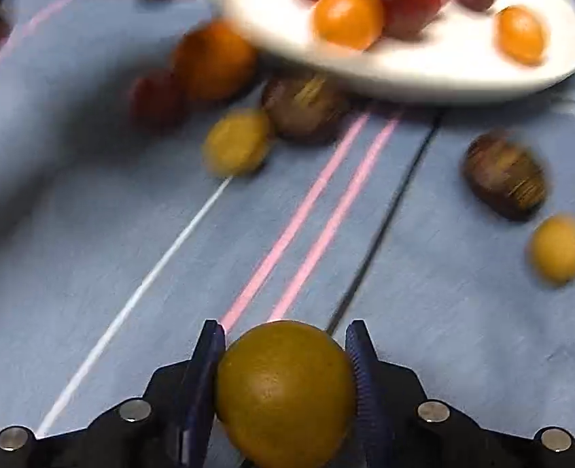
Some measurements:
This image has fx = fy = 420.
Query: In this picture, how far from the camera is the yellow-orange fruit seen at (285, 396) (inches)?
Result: The yellow-orange fruit seen at (285, 396) appears at a camera distance of 3.5 inches.
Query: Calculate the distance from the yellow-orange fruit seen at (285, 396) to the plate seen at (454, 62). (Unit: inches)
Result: The Euclidean distance from the yellow-orange fruit seen at (285, 396) to the plate seen at (454, 62) measures 8.3 inches.
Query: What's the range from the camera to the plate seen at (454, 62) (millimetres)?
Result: In camera coordinates, the plate seen at (454, 62) has a depth of 216 millimetres.
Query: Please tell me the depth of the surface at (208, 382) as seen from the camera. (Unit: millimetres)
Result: From where the picture was taken, the surface at (208, 382) is about 94 millimetres away.
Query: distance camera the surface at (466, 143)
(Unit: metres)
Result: From the viewpoint of this photo, the surface at (466, 143) is 0.187 metres away.
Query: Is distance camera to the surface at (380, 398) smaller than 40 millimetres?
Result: No
